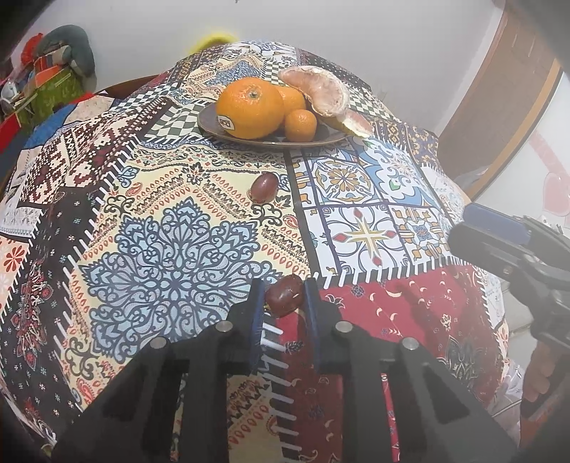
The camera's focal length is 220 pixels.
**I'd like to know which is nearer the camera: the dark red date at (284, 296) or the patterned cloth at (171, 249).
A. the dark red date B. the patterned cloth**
A. the dark red date

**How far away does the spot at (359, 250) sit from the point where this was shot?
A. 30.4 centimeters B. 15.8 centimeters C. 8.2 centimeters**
B. 15.8 centimeters

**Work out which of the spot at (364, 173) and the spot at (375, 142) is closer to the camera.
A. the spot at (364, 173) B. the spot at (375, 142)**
A. the spot at (364, 173)

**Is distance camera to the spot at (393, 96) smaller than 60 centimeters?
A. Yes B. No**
B. No

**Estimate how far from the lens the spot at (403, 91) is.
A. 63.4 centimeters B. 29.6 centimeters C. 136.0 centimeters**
C. 136.0 centimeters

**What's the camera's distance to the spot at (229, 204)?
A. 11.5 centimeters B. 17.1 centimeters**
B. 17.1 centimeters

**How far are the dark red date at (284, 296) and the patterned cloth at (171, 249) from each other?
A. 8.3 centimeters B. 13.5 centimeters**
A. 8.3 centimeters

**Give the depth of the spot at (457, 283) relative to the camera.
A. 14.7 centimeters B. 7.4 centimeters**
A. 14.7 centimeters

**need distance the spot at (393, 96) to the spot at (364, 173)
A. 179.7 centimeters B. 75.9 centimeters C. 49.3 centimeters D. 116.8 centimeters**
A. 179.7 centimeters

